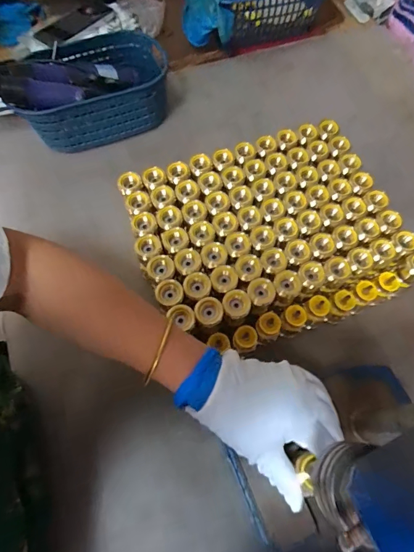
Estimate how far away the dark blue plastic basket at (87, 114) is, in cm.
59.3
